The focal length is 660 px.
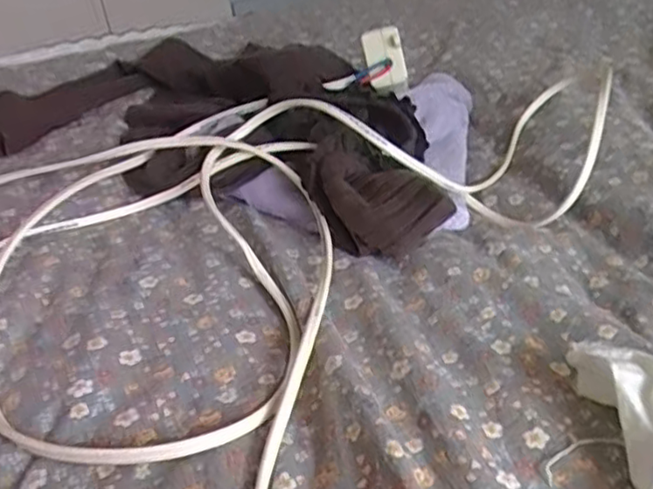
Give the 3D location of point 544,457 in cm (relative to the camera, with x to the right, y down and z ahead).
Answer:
(10.9, 10.7, 32.9)

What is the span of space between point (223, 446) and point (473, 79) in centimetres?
51.8

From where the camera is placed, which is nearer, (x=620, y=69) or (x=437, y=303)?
(x=437, y=303)

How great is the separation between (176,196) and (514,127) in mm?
319

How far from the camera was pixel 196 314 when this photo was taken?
1.454ft

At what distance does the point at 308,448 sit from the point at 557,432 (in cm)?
13.1

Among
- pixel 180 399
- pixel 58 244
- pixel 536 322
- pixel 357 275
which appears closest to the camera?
pixel 180 399

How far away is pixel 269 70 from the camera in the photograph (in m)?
0.62

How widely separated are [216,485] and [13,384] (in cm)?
15.7

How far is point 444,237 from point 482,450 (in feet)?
0.70

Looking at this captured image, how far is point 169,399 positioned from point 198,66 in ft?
1.66

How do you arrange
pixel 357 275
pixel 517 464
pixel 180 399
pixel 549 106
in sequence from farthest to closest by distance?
pixel 549 106
pixel 357 275
pixel 180 399
pixel 517 464

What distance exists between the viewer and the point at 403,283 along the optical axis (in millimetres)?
467

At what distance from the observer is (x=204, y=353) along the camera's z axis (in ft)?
1.34

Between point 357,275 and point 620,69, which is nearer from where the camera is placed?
point 357,275

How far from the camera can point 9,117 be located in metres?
0.69

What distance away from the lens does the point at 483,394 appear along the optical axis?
0.37 meters

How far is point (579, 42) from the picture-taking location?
80.2 centimetres

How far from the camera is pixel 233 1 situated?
7.728ft

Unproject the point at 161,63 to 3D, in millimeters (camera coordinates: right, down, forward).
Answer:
(-201, -221, 814)

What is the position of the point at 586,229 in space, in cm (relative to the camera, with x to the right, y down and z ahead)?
(20.0, -1.2, 50.7)

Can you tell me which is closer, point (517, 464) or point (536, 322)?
point (517, 464)

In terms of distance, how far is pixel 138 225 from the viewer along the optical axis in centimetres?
54.5
